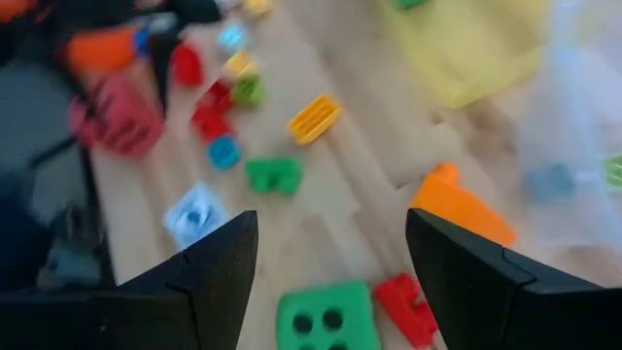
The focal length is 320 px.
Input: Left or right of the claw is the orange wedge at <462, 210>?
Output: right
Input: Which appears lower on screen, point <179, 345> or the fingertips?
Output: Point <179, 345>
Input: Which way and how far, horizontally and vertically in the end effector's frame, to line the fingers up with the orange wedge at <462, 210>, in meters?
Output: right 0.134 and down 0.081
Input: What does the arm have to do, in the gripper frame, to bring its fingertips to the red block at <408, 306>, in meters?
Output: right 0.081, down 0.160 and forward 0.131
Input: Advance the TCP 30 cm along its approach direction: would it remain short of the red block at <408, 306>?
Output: No
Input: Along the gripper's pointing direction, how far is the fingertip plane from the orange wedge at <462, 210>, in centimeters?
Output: 17.0
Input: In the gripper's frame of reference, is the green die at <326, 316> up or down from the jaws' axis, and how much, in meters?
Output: down 0.144
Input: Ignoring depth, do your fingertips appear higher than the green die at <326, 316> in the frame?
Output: Yes
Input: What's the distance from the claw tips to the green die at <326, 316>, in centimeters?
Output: 17.8
